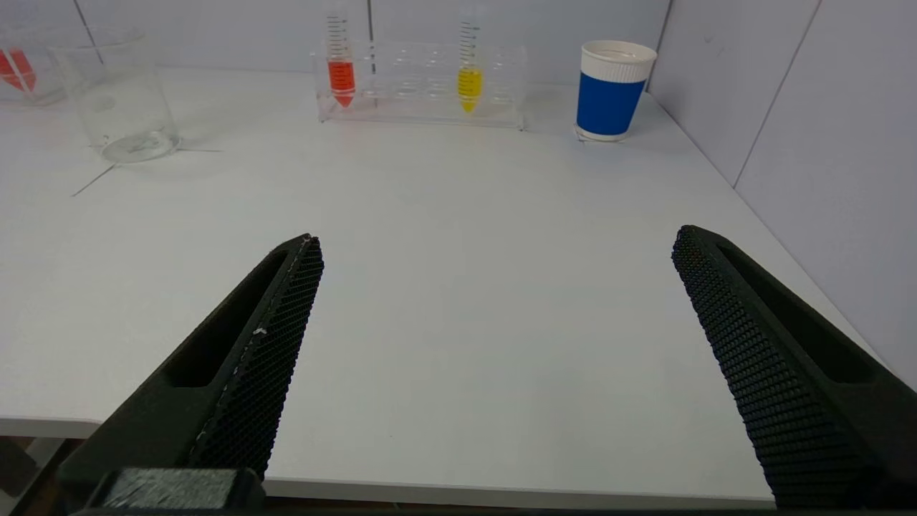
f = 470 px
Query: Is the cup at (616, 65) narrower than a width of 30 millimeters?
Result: No
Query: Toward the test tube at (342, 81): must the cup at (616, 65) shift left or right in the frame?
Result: Left
